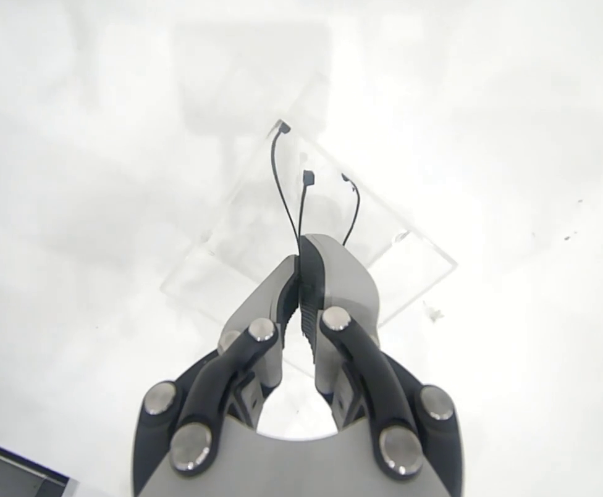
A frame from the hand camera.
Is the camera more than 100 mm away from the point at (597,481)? Yes.
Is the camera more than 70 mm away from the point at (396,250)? Yes.
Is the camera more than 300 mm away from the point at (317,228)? No.
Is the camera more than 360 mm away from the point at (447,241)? No.
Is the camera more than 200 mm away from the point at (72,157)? No.
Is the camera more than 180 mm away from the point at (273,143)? No.
